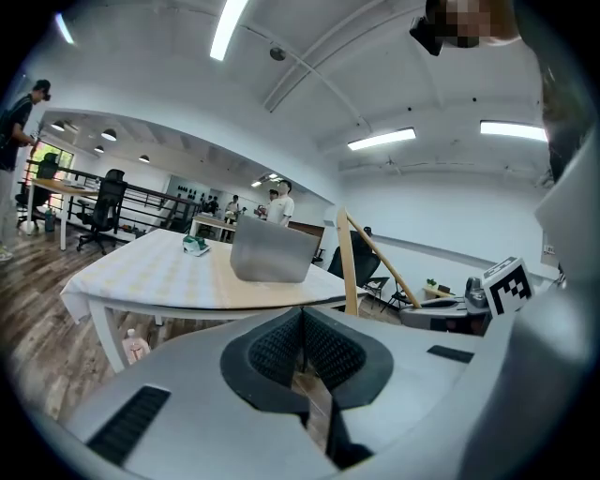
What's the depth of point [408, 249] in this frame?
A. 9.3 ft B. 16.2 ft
A.
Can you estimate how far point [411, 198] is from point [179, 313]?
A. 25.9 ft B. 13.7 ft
B.
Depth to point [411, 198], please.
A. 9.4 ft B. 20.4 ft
A.
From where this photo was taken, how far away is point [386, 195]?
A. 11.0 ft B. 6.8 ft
A.
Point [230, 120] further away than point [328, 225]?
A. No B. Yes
A.
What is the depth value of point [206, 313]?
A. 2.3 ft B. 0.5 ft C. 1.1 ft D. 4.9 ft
C.
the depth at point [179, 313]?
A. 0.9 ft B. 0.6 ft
A.
